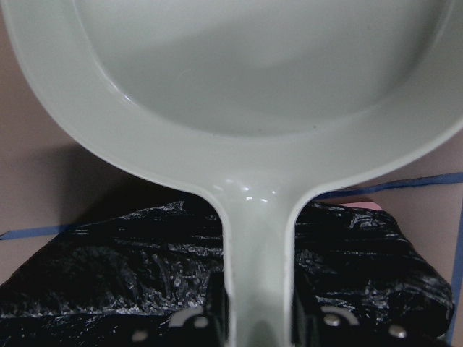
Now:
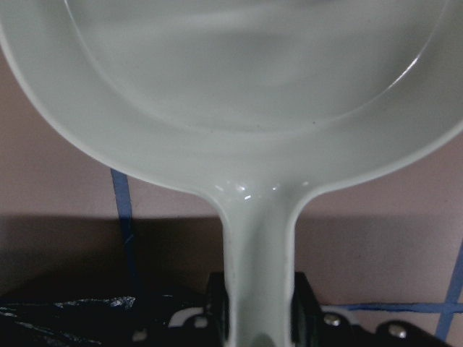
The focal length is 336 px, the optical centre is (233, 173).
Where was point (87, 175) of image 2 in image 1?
hidden
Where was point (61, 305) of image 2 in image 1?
[125, 217]
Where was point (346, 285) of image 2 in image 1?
hidden
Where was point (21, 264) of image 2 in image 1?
[85, 191]
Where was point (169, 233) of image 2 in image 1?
hidden
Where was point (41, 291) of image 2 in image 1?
[105, 213]
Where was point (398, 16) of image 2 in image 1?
out of view
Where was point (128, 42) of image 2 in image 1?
out of view
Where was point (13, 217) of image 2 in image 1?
[72, 148]
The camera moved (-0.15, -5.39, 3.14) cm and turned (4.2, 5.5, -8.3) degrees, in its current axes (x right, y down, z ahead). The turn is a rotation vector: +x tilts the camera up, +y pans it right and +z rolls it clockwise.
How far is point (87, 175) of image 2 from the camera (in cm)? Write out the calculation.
Match in image 1: hidden, so can't triangulate
Estimated depth: about 22.6 cm
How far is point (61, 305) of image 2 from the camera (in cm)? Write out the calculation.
Match in image 1: (125, 217)
Lens distortion: small
Without the rotation = (125, 217) rotated by (-4.2, -5.5, 8.3) degrees = (79, 225)
Parallax in y = 225 - 305 = -80 px
Pixels from centre = 225 - 173 = 52 px
Depth = (focal length * move down - pixels from centre * move ahead) / parallax = (336 * (-5.39) - 52 * 3.14) / (-80) = (-1811.04 - 163.28) / (-80) = -1974.32 / (-80) = 24.7 cm
